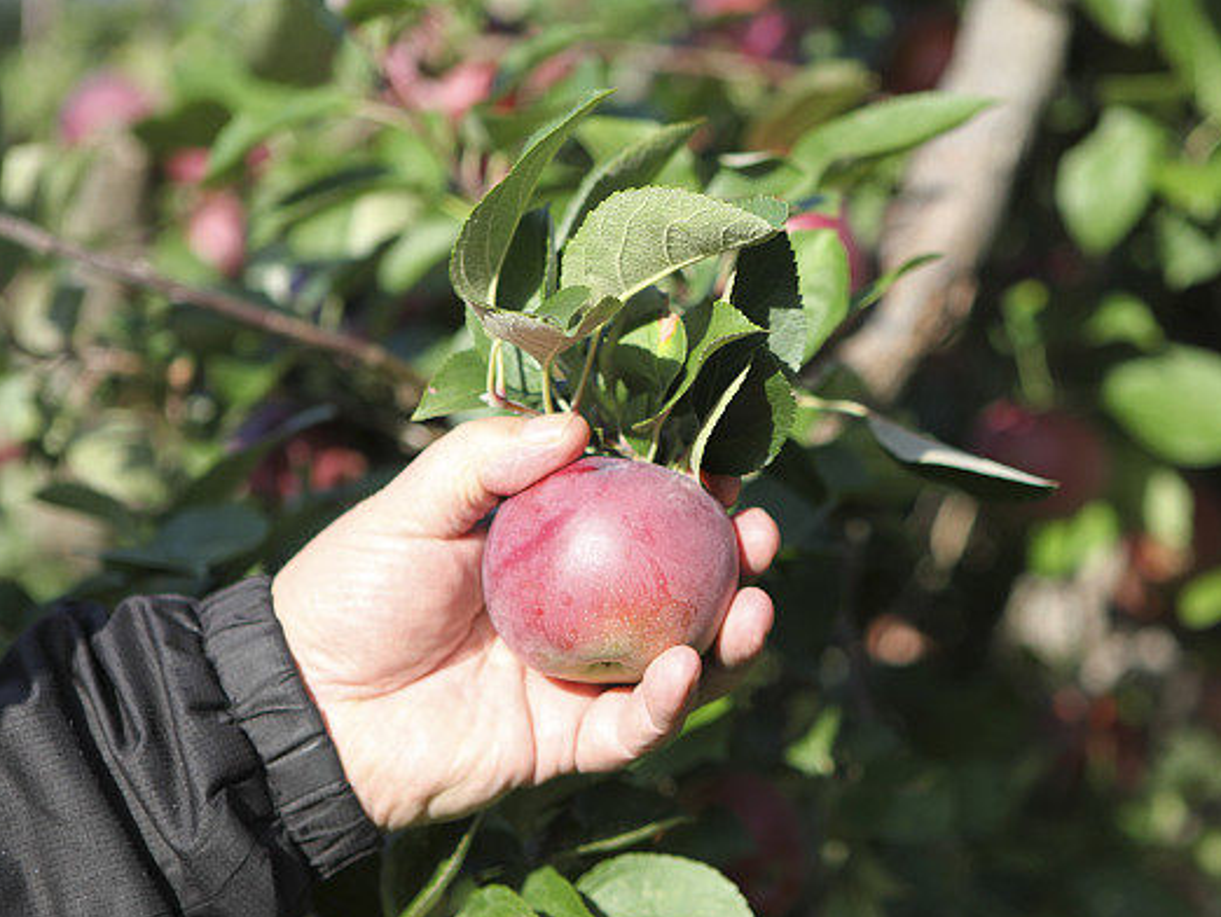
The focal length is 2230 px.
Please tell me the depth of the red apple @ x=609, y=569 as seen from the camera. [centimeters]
around 63.7 centimeters
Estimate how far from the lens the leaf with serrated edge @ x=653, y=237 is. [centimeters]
around 63.4 centimeters
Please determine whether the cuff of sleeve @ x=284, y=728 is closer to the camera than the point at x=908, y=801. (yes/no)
yes
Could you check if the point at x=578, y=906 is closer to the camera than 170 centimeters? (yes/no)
yes
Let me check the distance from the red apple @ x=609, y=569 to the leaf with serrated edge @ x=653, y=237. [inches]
around 3.8 inches
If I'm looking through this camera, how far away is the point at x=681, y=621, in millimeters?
around 654 millimeters
